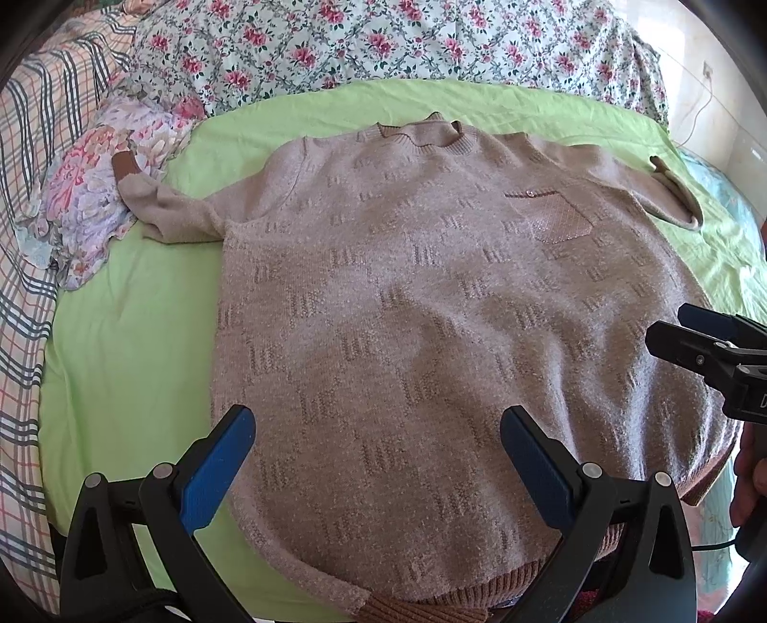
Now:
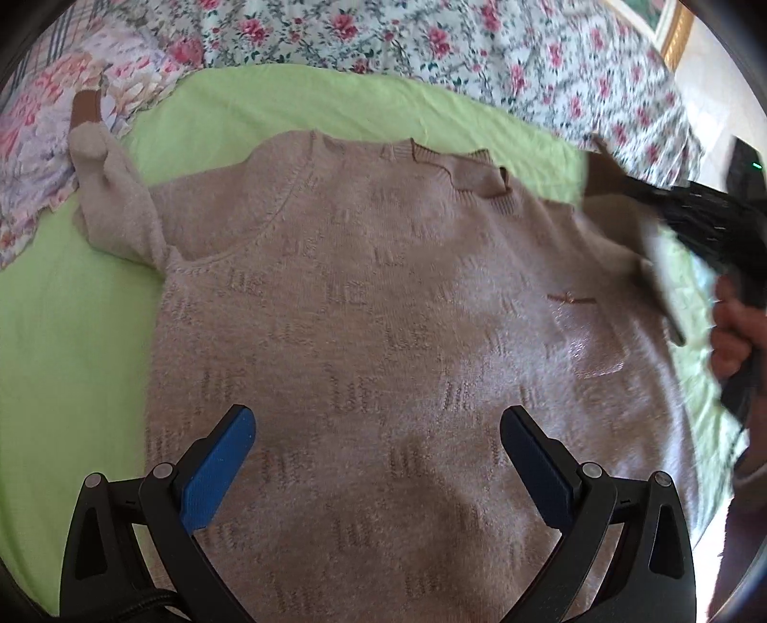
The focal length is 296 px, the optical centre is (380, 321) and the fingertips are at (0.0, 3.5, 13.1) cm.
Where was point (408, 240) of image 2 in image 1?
[384, 183]
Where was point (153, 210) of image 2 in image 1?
[208, 204]
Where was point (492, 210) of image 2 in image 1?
[450, 152]
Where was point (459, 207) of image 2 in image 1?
[421, 156]
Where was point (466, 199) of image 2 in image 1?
[427, 150]
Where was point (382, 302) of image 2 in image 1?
[366, 216]
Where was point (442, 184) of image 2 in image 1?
[404, 144]
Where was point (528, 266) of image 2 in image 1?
[487, 180]
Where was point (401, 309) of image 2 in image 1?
[378, 216]
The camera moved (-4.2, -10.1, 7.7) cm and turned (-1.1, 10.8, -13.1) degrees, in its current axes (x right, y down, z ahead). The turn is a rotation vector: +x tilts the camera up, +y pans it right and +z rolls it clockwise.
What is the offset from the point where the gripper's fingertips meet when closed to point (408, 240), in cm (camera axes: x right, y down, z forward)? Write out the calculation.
Same point in image 1: (384, 183)
Lens distortion: too large to triangulate
Depth by eye ≈ 23.1 cm
Right of the camera ≈ 2.3 cm
Down from the camera ≈ -6.5 cm
From the fingertips = (right, down, depth) - fingertips = (2.3, -6.5, 23.1) - (0.0, 3.5, 13.1) = (2.3, -10.0, 10.0) cm
Between the fingers? no
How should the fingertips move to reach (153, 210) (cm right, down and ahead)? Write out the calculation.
Same point in image 1: (208, 204)
Lens distortion: too large to triangulate
Depth by eye ≈ 15.8 cm
Right of the camera ≈ -16.6 cm
Down from the camera ≈ -8.1 cm
From the fingertips = (right, down, depth) - fingertips = (-16.6, -8.1, 15.8) - (0.0, 3.5, 13.1) = (-16.6, -11.6, 2.7) cm
Between the fingers? no
